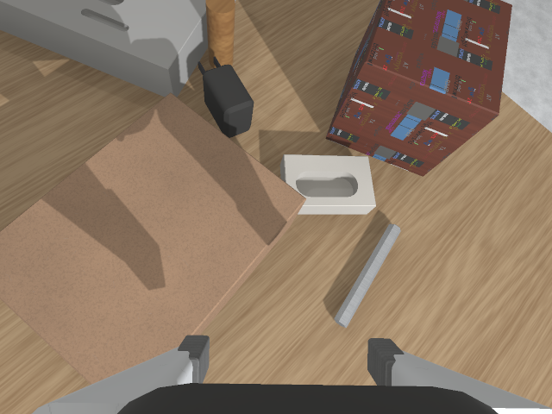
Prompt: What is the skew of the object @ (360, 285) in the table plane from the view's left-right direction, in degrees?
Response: 55

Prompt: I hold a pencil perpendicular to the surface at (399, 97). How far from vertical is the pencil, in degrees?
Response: 90

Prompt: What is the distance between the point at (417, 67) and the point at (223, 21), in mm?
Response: 137

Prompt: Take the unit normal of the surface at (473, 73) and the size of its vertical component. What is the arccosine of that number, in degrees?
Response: 0

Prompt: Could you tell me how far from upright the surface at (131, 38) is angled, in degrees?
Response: 90

